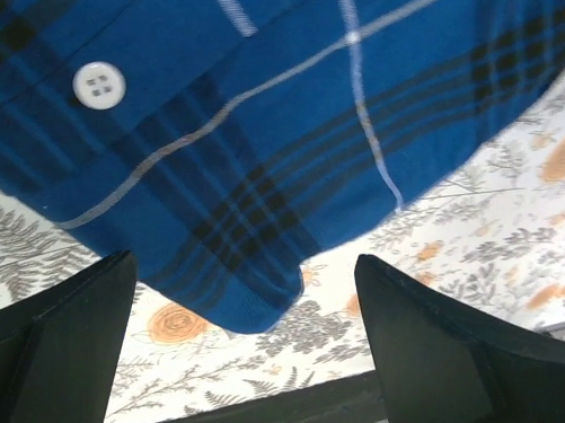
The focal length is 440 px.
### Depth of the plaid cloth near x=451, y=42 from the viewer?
0.189 m.

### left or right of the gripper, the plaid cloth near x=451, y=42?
Right.

